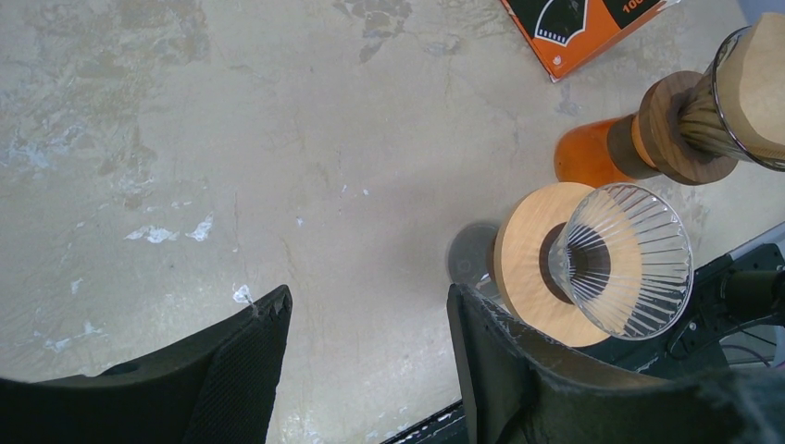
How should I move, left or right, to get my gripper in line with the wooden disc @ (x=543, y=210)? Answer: Right
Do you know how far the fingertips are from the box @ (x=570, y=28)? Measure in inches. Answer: About 16.2in
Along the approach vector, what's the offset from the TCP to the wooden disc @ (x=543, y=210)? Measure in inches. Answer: About 4.7in
